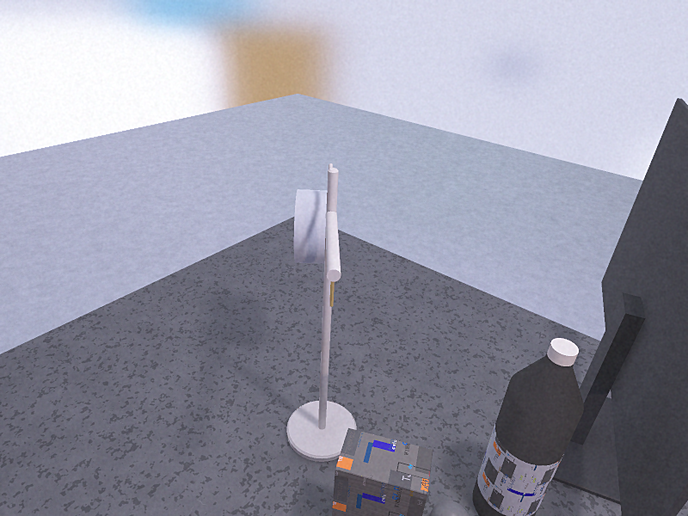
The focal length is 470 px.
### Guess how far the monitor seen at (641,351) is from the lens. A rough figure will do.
0.63 m.

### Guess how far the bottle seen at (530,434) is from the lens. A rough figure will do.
0.57 m.

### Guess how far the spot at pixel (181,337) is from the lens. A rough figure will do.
0.97 m.

